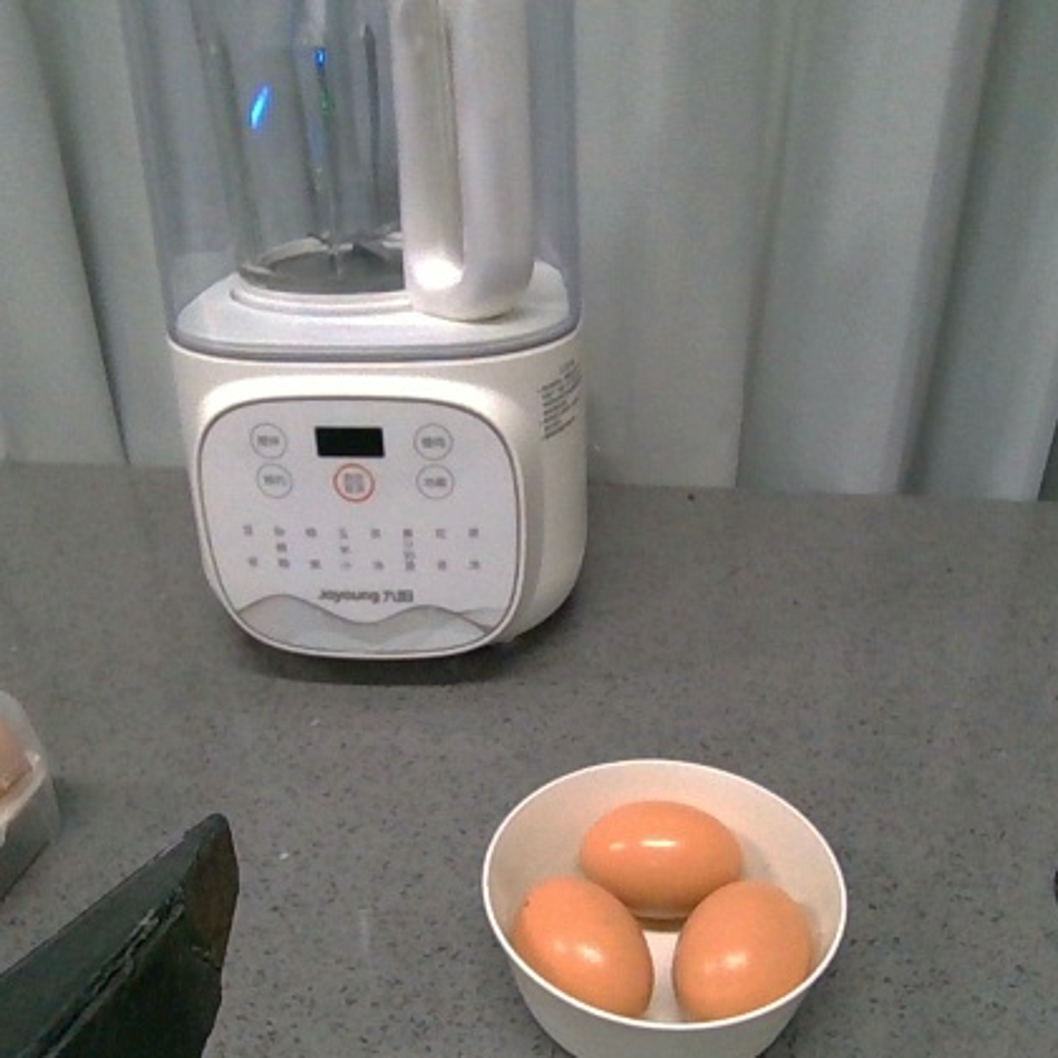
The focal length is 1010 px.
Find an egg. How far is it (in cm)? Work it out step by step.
Location: (575, 933)
Opposite edges: (523, 904), (653, 982)
Span in pixels = √((653 - 523)² + (982 - 904)²) = 152 px
Actual span ≈ 4.8 cm
Depth = focal length · actual span / span in pixels = 1010 · 4.8 / 152 = 31.9 cm
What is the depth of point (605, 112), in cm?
61.1
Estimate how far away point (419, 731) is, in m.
0.470
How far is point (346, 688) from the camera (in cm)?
50.1
